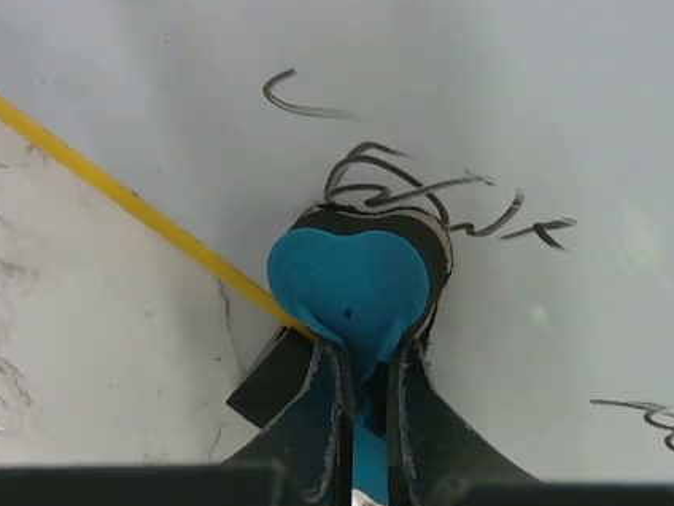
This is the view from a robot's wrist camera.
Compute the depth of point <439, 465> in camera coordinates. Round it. approximately 0.08 metres
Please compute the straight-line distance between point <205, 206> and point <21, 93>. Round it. approximately 0.06 metres
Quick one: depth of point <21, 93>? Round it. approximately 0.18 metres
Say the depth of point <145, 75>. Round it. approximately 0.18 metres
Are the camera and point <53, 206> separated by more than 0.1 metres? yes
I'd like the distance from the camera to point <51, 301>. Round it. approximately 0.17 metres
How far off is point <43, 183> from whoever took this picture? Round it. approximately 0.18 metres
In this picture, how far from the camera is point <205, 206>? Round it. approximately 0.18 metres
